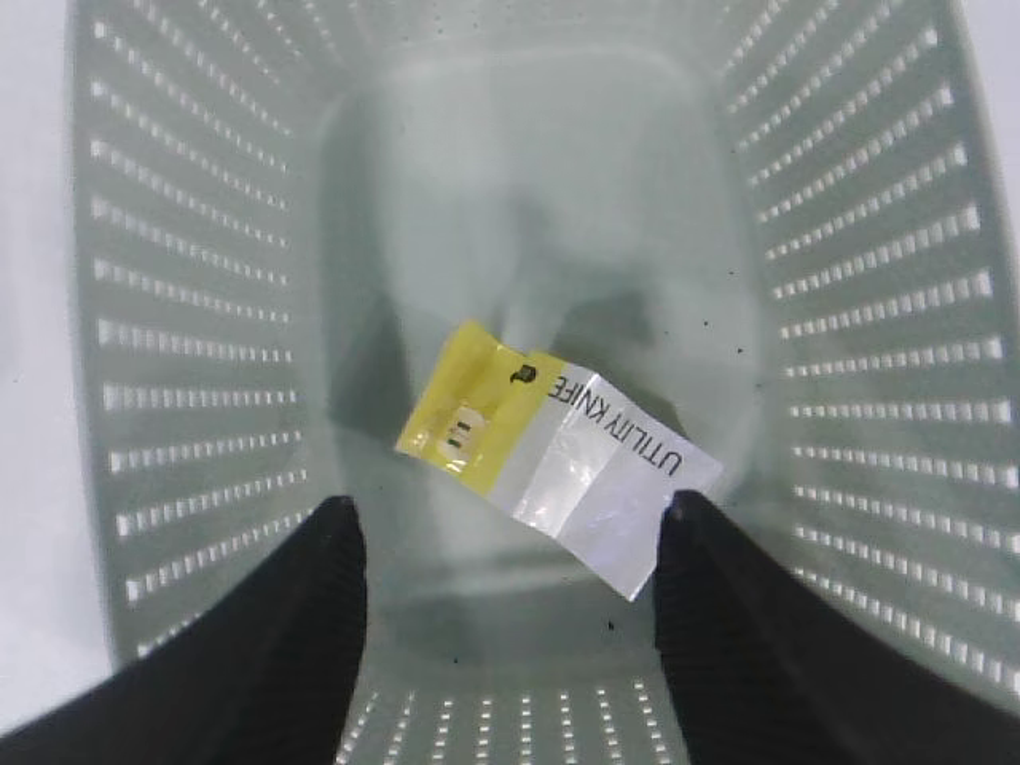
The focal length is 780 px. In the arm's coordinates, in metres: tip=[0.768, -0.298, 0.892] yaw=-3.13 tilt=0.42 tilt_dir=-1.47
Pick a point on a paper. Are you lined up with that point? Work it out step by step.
Paper: at (557, 455)
Going straight down, the gripper lands at: (511, 455)
Gap right in the image ≈ 0.011 m
Gap up in the image ≈ 0.000 m
Image right, in the arm's axes = (cos(yaw), sin(yaw)) = (cos(-3.13), sin(-3.13)) = (-1.000, -0.012)
Image up, in the arm's axes = (-sin(yaw), cos(yaw)) = (0.012, -1.000)
Move = gap right × image right + gap up × image up = 0.011 × (-1.000, -0.012) + 0.000 × (0.012, -1.000) = (-0.011, 0.000) m
Target = tip + move = (0.768, -0.298) + (-0.011, 0.000) = (0.757, -0.298) m
Distance to move = √((-0.011)² + 0.000²) = 0.011 m
Lined up (within 0.02 m)? 0.011 < 0.02, so yes
